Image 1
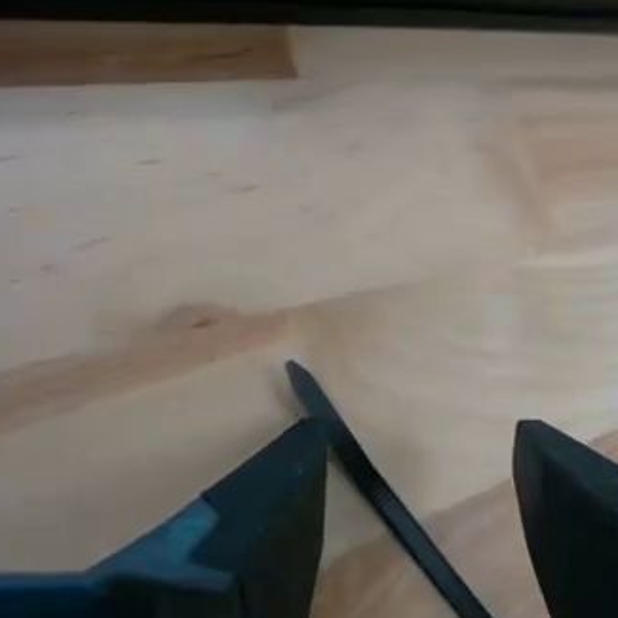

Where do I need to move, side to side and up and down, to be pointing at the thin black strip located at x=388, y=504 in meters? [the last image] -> 0.006 m left, then 0.013 m down
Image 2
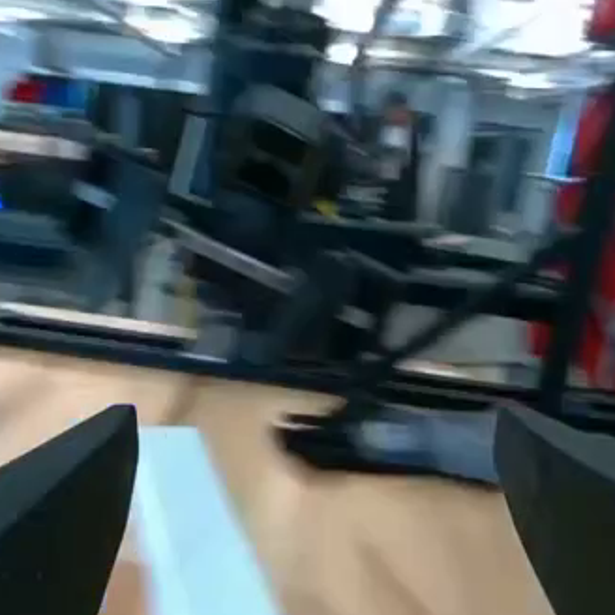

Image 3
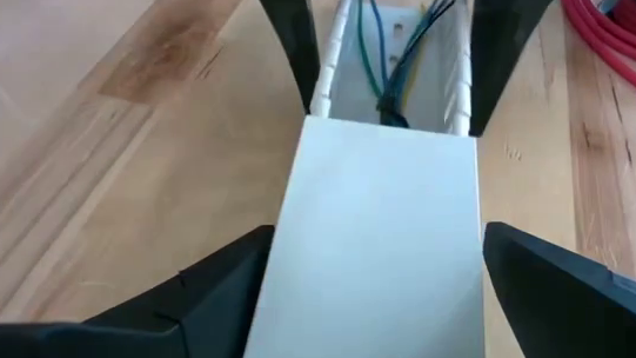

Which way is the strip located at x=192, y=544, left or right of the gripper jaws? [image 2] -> left
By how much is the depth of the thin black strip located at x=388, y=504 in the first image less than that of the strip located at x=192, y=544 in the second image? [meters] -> 0.339 m
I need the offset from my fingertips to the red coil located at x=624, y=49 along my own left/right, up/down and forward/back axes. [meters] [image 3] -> 0.131 m right, then 0.050 m up, then 0.118 m forward
